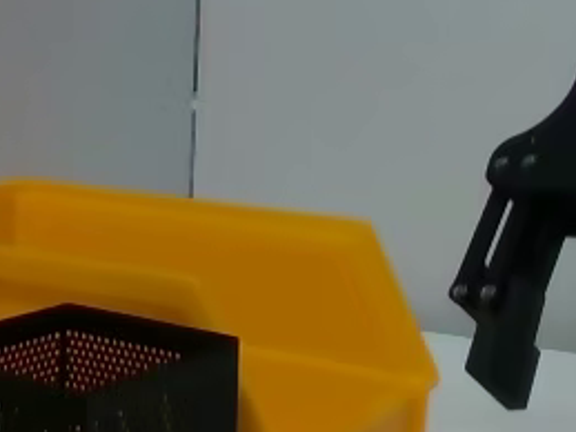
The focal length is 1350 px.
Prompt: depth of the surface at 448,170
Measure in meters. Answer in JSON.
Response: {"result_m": 0.865}

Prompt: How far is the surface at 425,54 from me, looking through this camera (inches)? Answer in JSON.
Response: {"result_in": 33.8}

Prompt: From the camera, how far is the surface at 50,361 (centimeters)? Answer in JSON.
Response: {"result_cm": 44.4}

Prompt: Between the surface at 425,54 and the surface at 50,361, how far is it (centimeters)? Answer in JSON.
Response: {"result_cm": 47.1}

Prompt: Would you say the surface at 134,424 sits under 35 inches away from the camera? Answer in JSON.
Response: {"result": true}

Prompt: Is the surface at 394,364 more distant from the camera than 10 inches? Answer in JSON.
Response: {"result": true}

